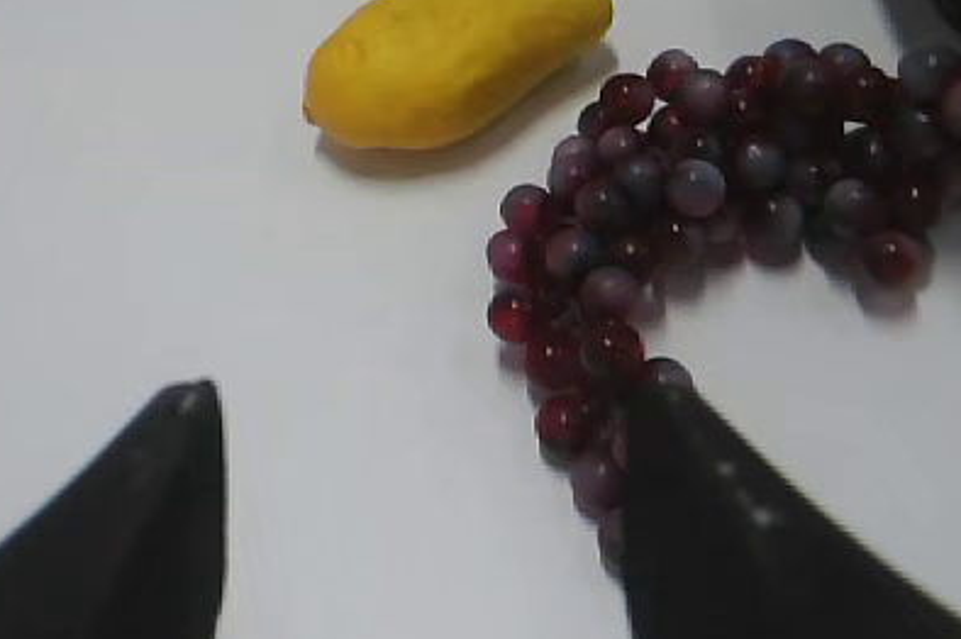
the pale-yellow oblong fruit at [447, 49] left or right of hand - Right.
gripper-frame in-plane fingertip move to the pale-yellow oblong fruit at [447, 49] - 0.5 inches right; 1.9 inches down.
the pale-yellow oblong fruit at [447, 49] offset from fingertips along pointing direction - 13.1 inches.
